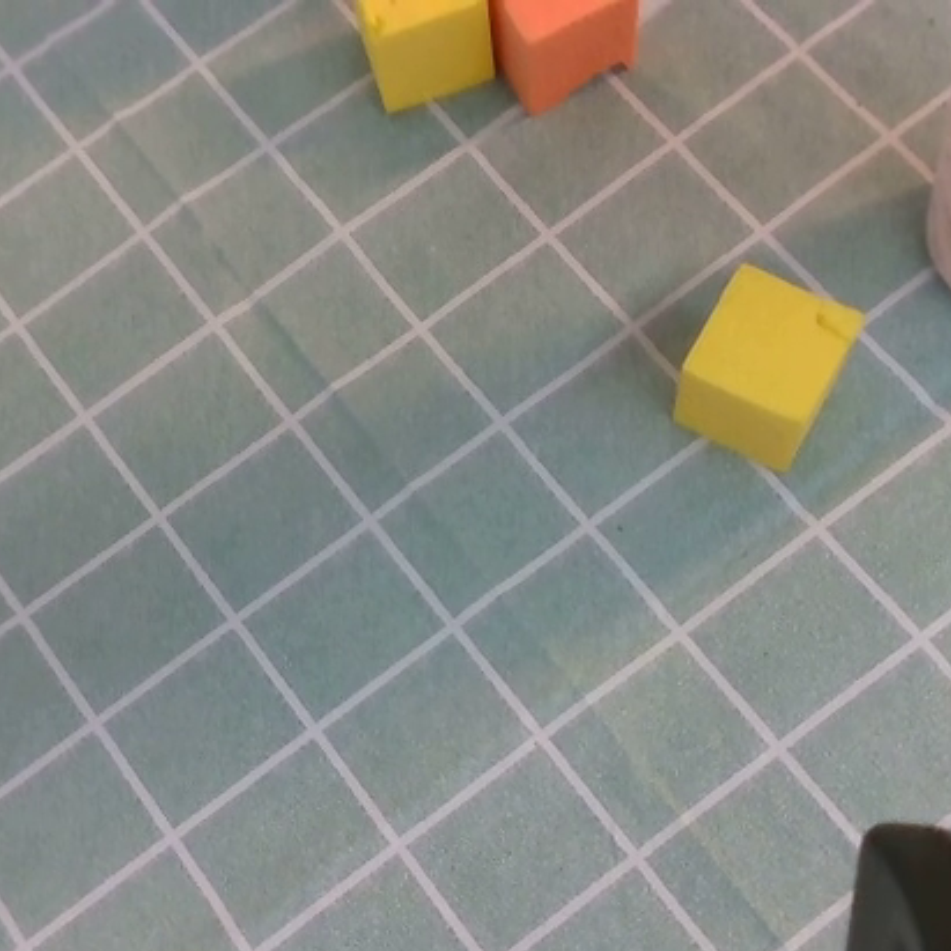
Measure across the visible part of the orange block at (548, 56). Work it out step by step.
Real size ≈ 4.2 cm
Endpoints: (498, 56), (635, 56)
Apparent size = 635 − 498 = 137 px
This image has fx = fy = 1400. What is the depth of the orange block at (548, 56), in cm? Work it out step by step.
Distance from the camera = focal length × real size ÷ apparent size = 1400 × 4.2 ÷ 137 = 42.9 cm
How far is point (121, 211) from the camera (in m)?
0.435
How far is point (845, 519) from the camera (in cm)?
38.2
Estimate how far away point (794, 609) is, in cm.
37.6
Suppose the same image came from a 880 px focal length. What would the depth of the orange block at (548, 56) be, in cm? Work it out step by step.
Distance from the camera = focal length × real size ÷ apparent size = 880 × 4.2 ÷ 137 = 27.0 cm
